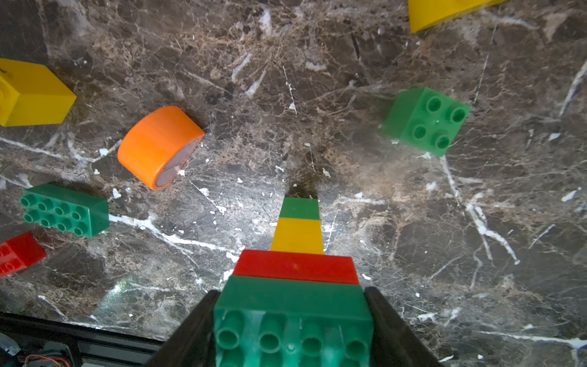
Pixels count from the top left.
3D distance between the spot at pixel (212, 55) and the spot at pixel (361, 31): 11.4 centimetres.
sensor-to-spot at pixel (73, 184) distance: 20.5 centimetres.
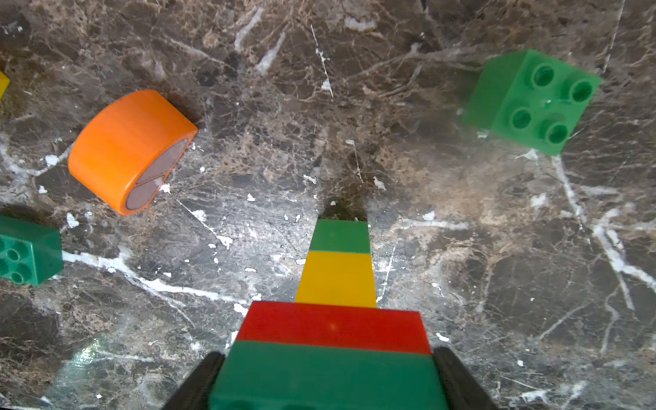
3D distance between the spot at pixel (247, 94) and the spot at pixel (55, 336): 24.4 centimetres.
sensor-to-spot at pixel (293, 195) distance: 18.2 centimetres.
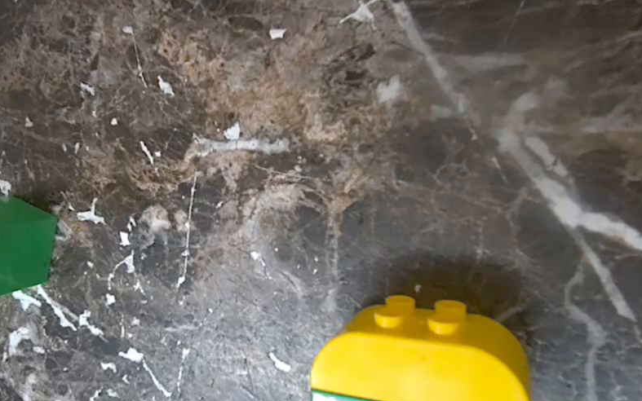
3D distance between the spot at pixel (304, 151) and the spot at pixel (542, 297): 9.0 centimetres.
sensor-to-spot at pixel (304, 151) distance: 20.2 centimetres.
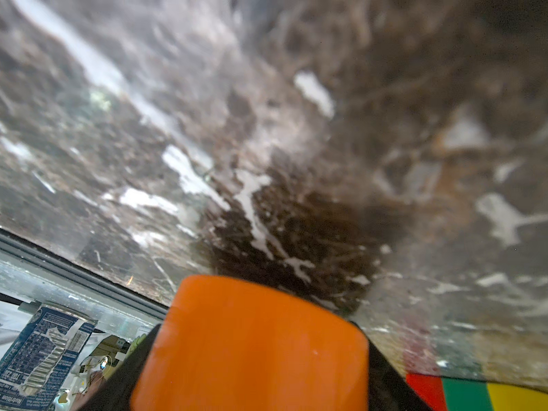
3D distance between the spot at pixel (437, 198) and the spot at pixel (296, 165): 2.6 centimetres.
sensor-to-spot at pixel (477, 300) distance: 6.8 centimetres.
